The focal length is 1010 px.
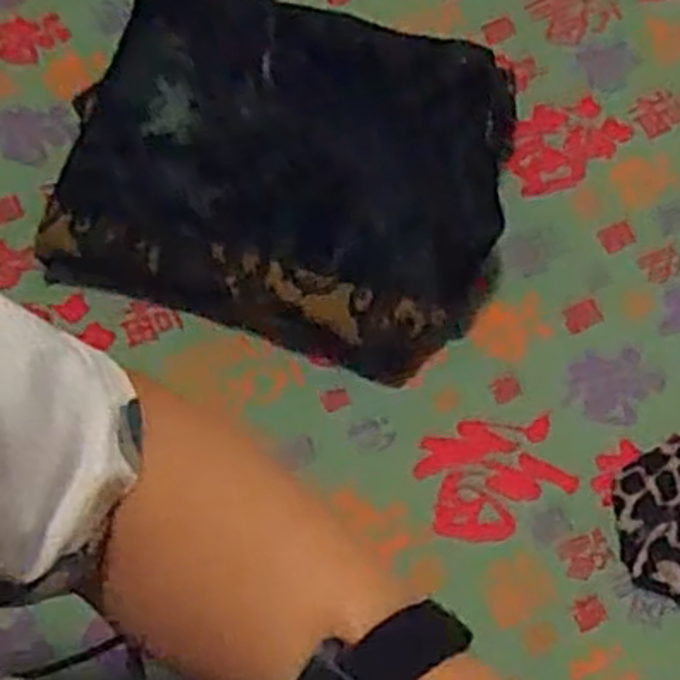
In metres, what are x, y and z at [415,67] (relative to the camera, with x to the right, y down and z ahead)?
(0.056, -0.198, 0.742)

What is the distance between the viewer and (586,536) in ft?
2.050

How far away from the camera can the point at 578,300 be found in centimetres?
70.9

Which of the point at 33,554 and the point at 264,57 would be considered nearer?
the point at 33,554

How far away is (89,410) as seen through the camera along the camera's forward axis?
0.323m

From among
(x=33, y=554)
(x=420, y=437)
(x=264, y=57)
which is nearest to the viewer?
(x=33, y=554)

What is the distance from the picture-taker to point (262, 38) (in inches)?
29.90

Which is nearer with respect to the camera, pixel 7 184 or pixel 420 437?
pixel 420 437

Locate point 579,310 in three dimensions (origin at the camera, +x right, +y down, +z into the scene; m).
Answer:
(0.169, -0.020, 0.703)

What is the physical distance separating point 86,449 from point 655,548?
1.339 feet

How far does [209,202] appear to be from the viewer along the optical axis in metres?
0.699

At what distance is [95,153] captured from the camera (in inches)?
27.31

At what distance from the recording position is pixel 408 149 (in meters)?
0.716

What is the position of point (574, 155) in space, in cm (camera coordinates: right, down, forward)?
(18.5, -14.5, 78.8)

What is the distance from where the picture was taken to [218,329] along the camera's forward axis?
72.1cm

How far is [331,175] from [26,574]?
1.494 feet

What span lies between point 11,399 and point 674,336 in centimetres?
52.6

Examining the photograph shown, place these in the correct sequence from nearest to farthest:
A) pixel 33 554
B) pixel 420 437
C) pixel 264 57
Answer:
pixel 33 554, pixel 420 437, pixel 264 57

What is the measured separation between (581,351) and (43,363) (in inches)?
17.89

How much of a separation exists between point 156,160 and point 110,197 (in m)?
0.041

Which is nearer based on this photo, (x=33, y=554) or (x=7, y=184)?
(x=33, y=554)

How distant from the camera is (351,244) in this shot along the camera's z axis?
682 mm

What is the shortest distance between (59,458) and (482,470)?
0.389m
